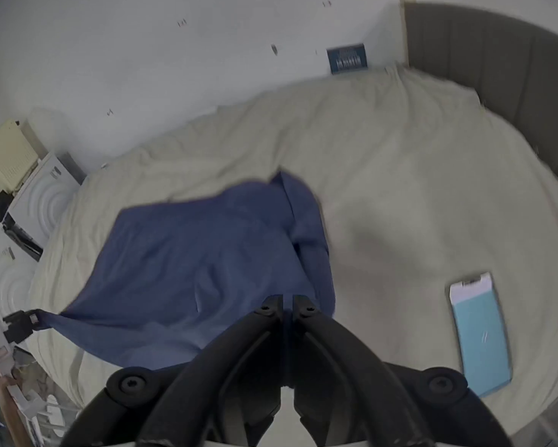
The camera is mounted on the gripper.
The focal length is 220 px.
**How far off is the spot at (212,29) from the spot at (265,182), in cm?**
About 80cm.

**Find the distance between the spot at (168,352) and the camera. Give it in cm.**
About 26cm.

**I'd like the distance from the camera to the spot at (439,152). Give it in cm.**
About 32cm.

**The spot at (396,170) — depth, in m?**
About 0.34m.

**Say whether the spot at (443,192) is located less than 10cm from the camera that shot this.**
Nope.

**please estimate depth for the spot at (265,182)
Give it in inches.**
About 16in.

